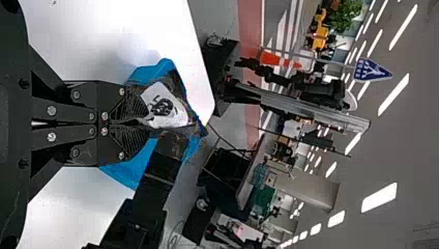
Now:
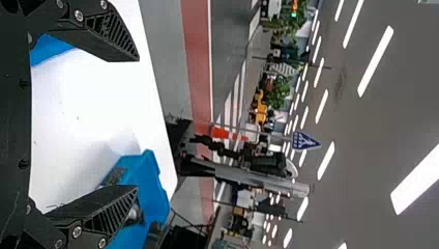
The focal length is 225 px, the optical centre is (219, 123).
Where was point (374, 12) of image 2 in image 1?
out of view
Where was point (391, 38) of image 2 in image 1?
out of view
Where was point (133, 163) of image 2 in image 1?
[148, 74]
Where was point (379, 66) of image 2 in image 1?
out of view
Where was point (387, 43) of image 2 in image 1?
out of view
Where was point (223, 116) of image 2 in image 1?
[275, 40]
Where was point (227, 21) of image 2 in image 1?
out of view
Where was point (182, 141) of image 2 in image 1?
[227, 64]
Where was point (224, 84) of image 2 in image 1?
[279, 2]
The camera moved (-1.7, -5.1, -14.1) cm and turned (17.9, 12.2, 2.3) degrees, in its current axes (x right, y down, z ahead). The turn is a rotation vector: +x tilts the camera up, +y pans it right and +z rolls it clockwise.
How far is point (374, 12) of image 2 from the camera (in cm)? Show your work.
In image 1: out of view, so can't triangulate
Estimated depth ≈ 446.6 cm
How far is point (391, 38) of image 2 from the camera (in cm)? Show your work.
In image 1: out of view, so can't triangulate
Estimated depth ≈ 352.2 cm
